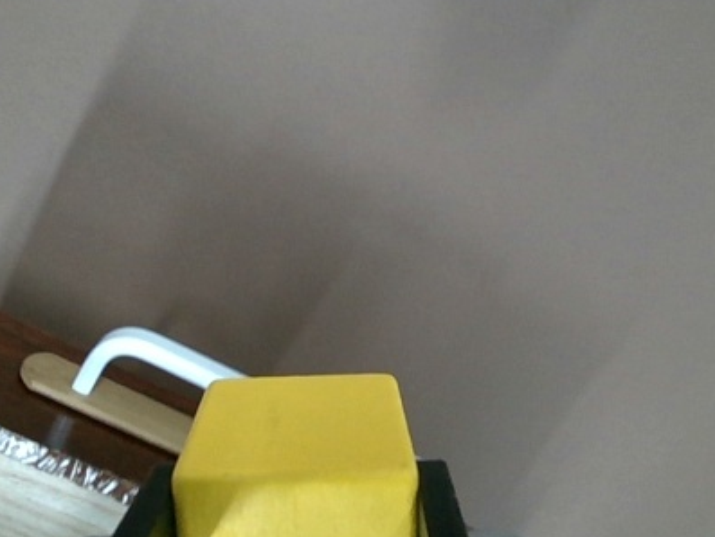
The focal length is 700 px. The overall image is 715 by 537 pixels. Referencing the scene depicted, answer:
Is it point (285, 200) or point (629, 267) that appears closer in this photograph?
point (285, 200)

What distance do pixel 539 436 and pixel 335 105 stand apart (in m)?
0.256

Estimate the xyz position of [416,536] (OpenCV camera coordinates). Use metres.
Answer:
(0.012, 0.054, 0.142)

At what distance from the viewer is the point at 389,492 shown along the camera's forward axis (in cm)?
13.7

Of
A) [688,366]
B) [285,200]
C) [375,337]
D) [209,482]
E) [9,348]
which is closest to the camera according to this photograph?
[209,482]

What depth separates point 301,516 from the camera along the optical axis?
0.138 metres

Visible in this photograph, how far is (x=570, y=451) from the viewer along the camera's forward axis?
0.474 metres

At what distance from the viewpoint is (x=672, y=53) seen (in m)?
0.393

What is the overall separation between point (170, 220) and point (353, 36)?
146mm

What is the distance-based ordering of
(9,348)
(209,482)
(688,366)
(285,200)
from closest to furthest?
(209,482), (9,348), (285,200), (688,366)

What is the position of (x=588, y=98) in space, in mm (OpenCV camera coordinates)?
(132, -98, 397)

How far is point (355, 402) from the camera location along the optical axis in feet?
0.544

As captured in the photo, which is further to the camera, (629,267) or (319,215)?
(629,267)

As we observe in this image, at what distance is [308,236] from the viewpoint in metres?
0.409

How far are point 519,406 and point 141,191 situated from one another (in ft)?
0.894

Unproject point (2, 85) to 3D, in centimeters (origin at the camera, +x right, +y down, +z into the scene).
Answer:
(-19.0, -9.8, 36.5)

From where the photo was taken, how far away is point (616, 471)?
0.483 meters

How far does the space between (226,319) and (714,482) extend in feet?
1.171

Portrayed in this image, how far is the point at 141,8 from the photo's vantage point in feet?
1.179

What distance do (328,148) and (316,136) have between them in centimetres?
1.0

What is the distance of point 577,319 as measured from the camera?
0.443 m

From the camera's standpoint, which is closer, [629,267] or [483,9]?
[483,9]

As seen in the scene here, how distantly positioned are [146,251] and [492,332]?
21.6 cm
